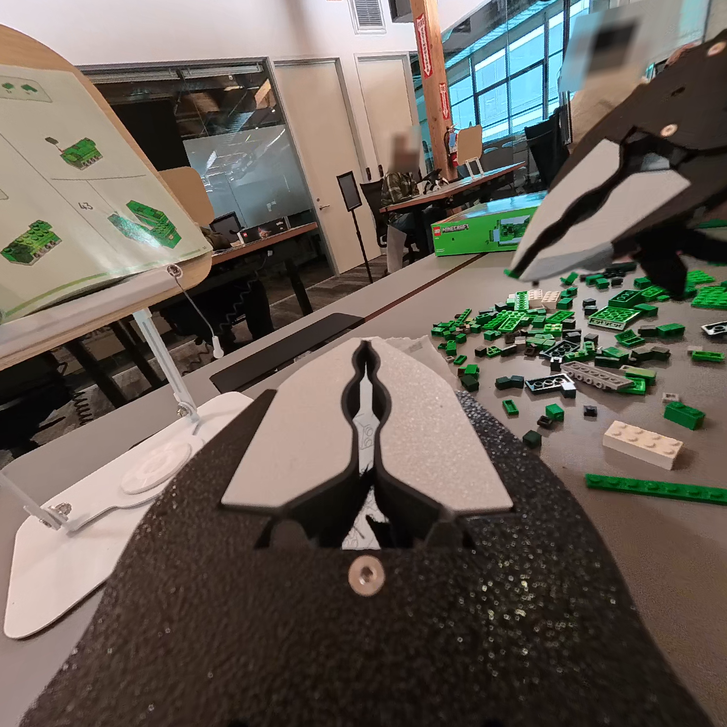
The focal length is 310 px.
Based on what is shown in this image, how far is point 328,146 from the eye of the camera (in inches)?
156.31

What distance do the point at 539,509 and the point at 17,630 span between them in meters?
0.319

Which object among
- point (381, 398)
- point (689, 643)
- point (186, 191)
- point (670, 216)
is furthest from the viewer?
point (186, 191)

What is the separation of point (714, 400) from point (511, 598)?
10.34 inches

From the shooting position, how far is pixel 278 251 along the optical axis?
1.667 m

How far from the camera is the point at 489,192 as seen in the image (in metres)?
2.714

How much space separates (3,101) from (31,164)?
5.4cm

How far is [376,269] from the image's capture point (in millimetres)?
4078

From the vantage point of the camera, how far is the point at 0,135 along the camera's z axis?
0.719 ft

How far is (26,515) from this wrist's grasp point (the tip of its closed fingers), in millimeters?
400

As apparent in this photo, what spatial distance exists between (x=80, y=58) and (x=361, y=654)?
4.239 m

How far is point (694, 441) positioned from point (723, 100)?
0.185 metres

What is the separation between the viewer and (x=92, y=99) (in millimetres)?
285

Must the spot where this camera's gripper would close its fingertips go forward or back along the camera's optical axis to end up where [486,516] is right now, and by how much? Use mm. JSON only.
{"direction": "back", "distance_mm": 81}

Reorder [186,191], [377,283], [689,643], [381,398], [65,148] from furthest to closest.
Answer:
1. [186,191]
2. [377,283]
3. [65,148]
4. [689,643]
5. [381,398]

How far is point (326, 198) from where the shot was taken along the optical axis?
4116 millimetres

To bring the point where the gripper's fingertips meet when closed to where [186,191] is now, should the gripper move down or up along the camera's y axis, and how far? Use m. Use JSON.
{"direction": "up", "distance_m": 0.754}

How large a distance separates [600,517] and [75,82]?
528mm

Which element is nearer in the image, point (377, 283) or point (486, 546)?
point (486, 546)

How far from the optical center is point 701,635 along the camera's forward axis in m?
0.117

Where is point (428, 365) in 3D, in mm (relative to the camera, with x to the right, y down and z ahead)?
(52, 1, 242)

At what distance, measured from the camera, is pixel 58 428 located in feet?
7.459

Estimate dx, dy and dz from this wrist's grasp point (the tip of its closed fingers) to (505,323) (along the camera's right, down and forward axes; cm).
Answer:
(16.9, -3.9, 22.0)

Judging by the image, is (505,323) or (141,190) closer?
(141,190)

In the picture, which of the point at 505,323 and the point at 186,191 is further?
the point at 186,191

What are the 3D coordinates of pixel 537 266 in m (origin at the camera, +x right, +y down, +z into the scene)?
(0.123, -0.069, 0.216)

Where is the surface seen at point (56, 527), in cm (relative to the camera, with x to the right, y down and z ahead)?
(-24.9, 13.3, 24.8)
